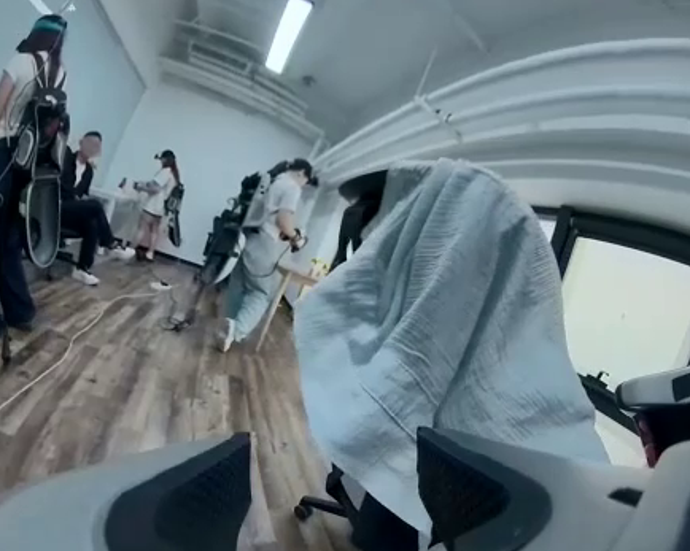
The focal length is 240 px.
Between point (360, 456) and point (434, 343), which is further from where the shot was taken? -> point (434, 343)
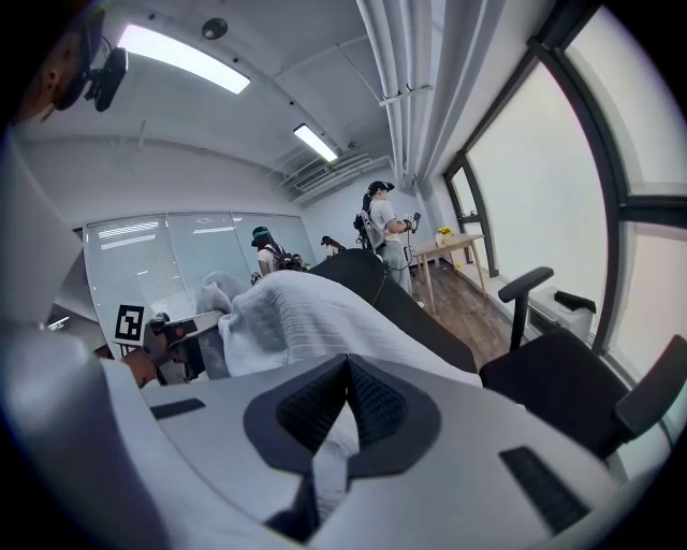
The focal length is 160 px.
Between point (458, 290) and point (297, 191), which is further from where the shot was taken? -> point (297, 191)
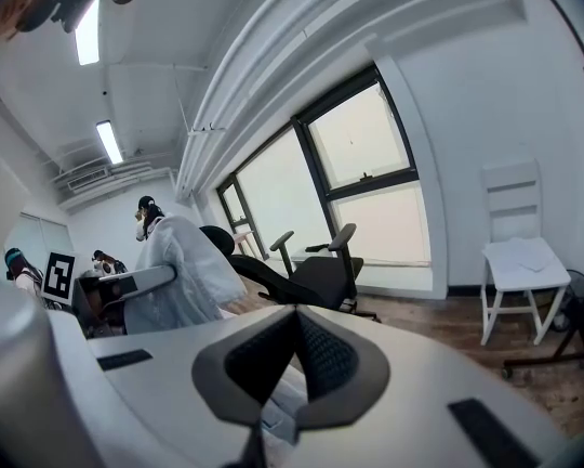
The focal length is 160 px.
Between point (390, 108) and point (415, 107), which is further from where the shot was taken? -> point (390, 108)
